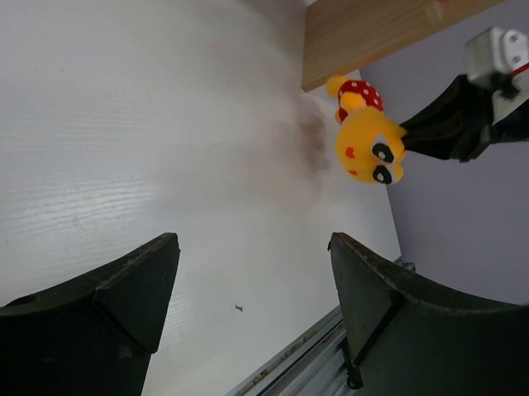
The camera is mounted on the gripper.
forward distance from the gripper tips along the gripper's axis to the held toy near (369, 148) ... 20.9 centimeters
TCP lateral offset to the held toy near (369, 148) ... 12.9 centimeters right
